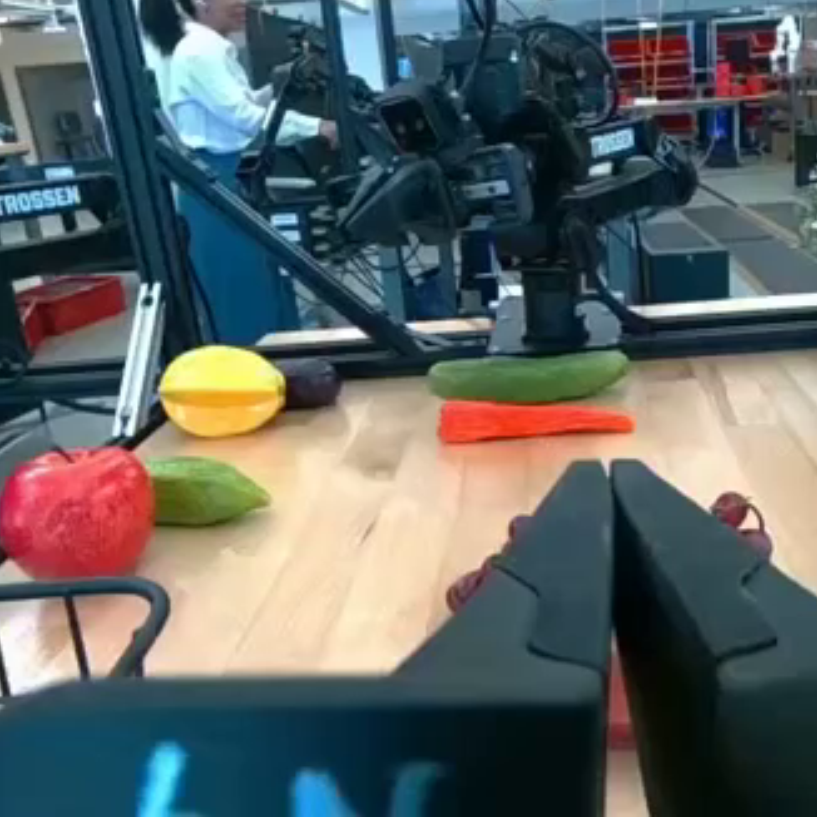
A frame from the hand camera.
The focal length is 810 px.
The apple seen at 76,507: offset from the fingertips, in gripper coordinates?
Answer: Left: 26.2 cm, down: 17.4 cm and forward: 28.8 cm
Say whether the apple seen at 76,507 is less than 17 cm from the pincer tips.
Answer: Nope
